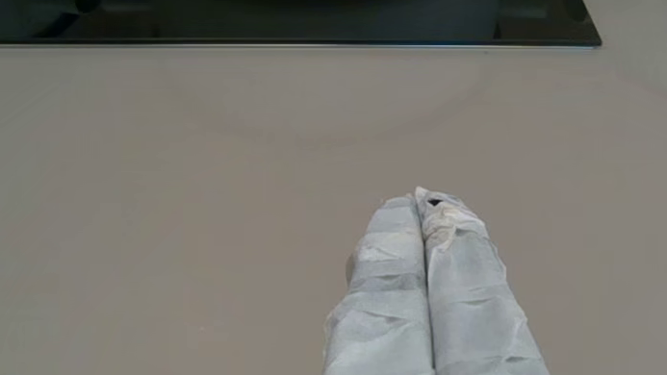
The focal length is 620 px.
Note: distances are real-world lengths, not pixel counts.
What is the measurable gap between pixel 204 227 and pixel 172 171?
4.3 cm

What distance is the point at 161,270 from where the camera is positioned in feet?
0.906

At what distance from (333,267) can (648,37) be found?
26.3 centimetres

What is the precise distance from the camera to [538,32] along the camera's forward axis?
392 millimetres

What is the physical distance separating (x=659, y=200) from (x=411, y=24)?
189 mm

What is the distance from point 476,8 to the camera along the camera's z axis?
0.413 metres

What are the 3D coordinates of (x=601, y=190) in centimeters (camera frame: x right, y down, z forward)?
(13.2, 0.2, 29.8)

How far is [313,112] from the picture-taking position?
1.135 feet

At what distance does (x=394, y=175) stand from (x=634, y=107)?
14.6cm

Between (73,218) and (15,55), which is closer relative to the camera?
(73,218)

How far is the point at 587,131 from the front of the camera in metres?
0.328

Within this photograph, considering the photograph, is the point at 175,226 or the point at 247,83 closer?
the point at 175,226

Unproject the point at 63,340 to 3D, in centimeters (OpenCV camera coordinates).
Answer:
(-11.0, 6.3, 25.3)

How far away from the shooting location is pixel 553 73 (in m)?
0.363

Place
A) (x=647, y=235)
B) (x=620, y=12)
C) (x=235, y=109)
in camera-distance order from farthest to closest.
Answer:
(x=620, y=12), (x=235, y=109), (x=647, y=235)

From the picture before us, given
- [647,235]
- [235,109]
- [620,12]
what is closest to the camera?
[647,235]

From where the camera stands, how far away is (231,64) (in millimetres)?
379

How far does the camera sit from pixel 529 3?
41.5 cm

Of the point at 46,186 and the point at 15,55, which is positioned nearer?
the point at 46,186

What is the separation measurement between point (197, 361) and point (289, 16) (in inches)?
9.72

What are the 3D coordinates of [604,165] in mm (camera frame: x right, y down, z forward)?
(139, -11, 310)

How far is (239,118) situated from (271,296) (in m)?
0.119

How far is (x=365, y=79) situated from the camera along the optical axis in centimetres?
36.5
